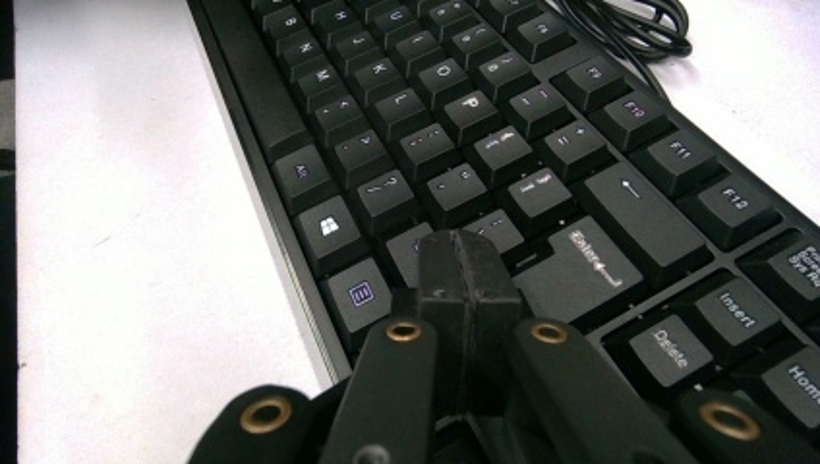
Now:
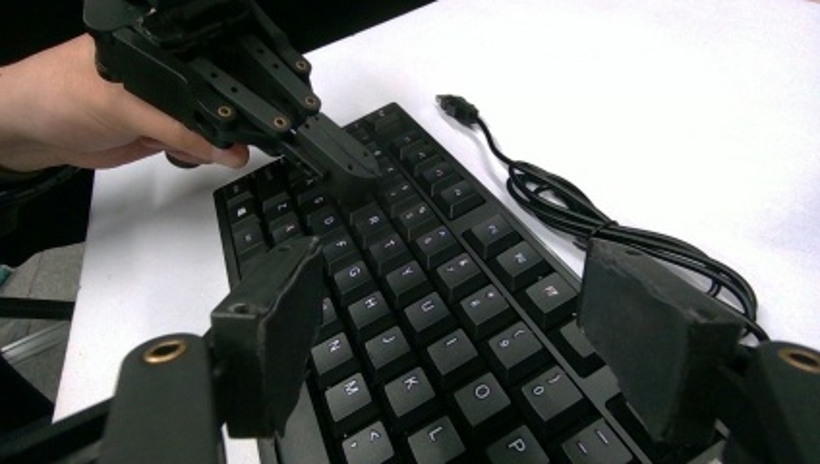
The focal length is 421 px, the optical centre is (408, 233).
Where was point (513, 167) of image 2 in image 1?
out of view
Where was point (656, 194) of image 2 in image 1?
out of view
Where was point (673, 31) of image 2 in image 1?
out of view
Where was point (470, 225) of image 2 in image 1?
out of view
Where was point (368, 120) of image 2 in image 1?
out of view
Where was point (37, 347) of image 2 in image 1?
out of view
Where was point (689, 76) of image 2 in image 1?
out of view
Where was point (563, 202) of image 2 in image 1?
out of view
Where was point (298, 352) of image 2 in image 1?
on the gripper
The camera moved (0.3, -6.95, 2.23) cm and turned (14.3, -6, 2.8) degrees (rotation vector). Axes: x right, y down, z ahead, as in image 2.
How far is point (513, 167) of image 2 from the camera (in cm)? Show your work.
In image 1: out of view, so can't triangulate
Estimated depth ≈ 21.3 cm
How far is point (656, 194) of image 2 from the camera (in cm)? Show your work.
In image 1: out of view, so can't triangulate
Estimated depth ≈ 19.4 cm
